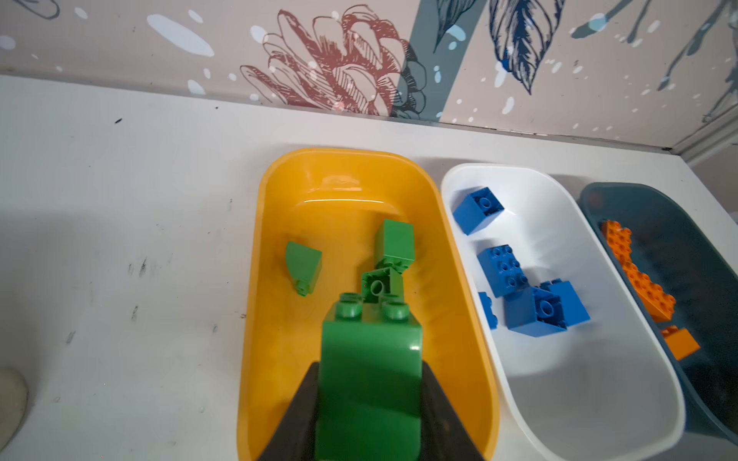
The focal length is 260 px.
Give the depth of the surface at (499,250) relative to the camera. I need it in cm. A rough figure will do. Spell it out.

twenty-eight centimetres

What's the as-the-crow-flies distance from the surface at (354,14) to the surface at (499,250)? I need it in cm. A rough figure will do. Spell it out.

thirty-one centimetres

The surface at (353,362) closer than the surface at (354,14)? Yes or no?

yes

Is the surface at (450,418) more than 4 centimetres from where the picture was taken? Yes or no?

yes

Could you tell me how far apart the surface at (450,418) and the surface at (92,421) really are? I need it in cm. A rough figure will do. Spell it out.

twenty-five centimetres

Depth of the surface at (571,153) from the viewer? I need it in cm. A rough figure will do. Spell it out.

forty-five centimetres

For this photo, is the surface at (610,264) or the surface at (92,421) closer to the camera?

the surface at (92,421)

